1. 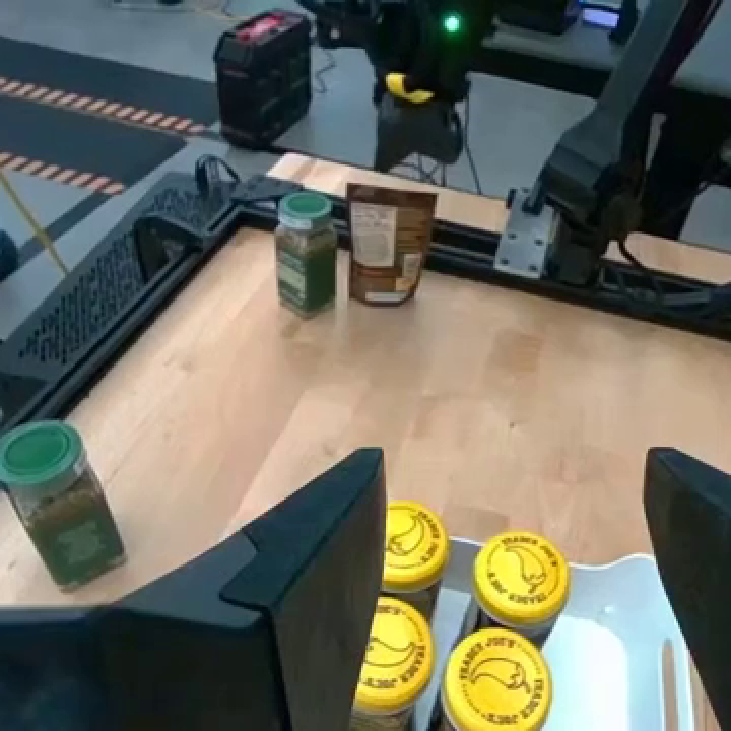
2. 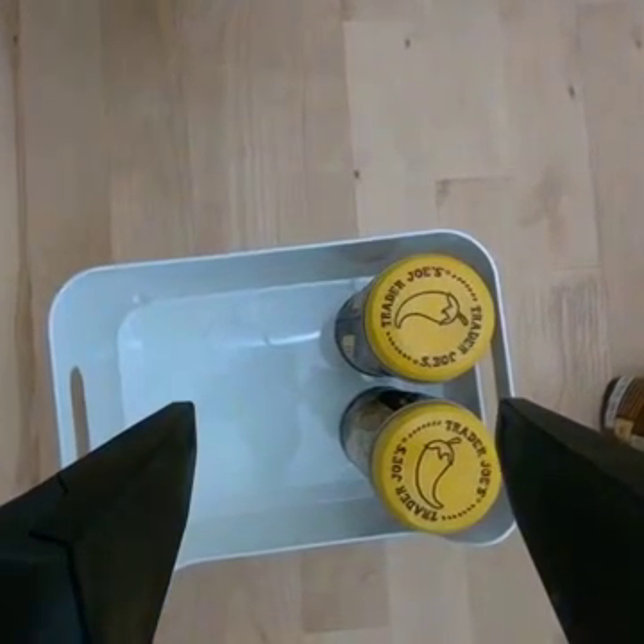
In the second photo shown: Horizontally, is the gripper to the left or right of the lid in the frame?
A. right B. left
B.

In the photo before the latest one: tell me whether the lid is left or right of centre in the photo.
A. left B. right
B.

